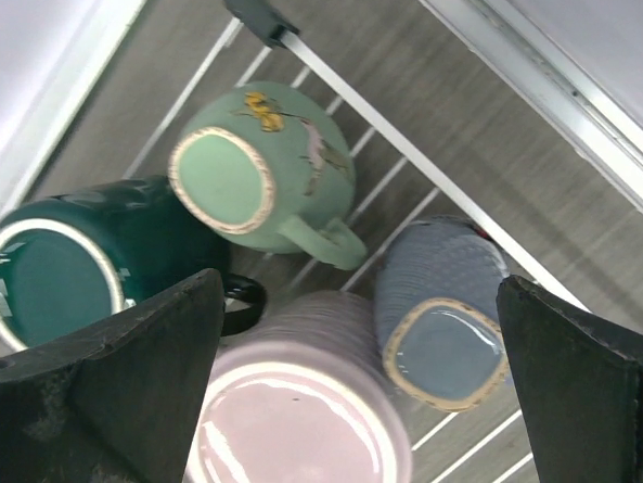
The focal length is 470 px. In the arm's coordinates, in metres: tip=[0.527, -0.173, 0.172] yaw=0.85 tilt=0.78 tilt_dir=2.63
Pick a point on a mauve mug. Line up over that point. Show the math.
Mauve mug: pixel (298, 420)
Spot straight below the gripper: (391, 250)
Error right in the picture ≈ -0.032 m
Error up in the picture ≈ -0.064 m
Picture right, in the arm's axes = (cos(yaw), sin(yaw)) = (cos(0.85), sin(0.85)) = (0.660, 0.751)
Picture up, in the arm's axes = (-sin(yaw), cos(yaw)) = (-0.751, 0.660)
Move = error right × picture right + error up × picture up = -0.032 × (0.660, 0.751) + (-0.064) × (-0.751, 0.660) = (0.027, -0.066) m
New position = tip + move = (0.527, -0.173) + (0.027, -0.066) = (0.554, -0.239) m
Distance to move = √(0.027² + (-0.066)²) = 0.071 m
Lined up already (within 0.02 m)? 0.071 ≥ 0.02, so no
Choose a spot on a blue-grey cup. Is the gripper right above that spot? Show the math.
Blue-grey cup: pixel (446, 270)
Spot straight below the gripper: (391, 250)
Error right in the picture ≈ 0.026 m
Error up in the picture ≈ -0.002 m
Picture right, in the arm's axes = (cos(yaw), sin(yaw)) = (cos(0.85), sin(0.85)) = (0.660, 0.751)
Picture up, in the arm's axes = (-sin(yaw), cos(yaw)) = (-0.751, 0.660)
Move = error right × picture right + error up × picture up = 0.026 × (0.660, 0.751) + (-0.002) × (-0.751, 0.660) = (0.019, 0.018) m
New position = tip + move = (0.527, -0.173) + (0.019, 0.018) = (0.546, -0.155) m
Distance to move = √(0.019² + 0.018²) = 0.026 m
Lined up (within 0.02 m)? 0.026 ≥ 0.02, so no
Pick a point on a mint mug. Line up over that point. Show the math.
Mint mug: pixel (260, 160)
Spot straight below the gripper: (391, 250)
Error right in the picture ≈ -0.052 m
Error up in the picture ≈ 0.041 m
Picture right, in the arm's axes = (cos(yaw), sin(yaw)) = (cos(0.85), sin(0.85)) = (0.660, 0.751)
Picture up, in the arm's axes = (-sin(yaw), cos(yaw)) = (-0.751, 0.660)
Move = error right × picture right + error up × picture up = -0.052 × (0.660, 0.751) + 0.041 × (-0.751, 0.660) = (-0.065, -0.012) m
New position = tip + move = (0.527, -0.173) + (-0.065, -0.012) = (0.462, -0.185) m
Distance to move = √((-0.065)² + (-0.012)²) = 0.066 m
Lined up already (within 0.02 m)? 0.066 ≥ 0.02, so no
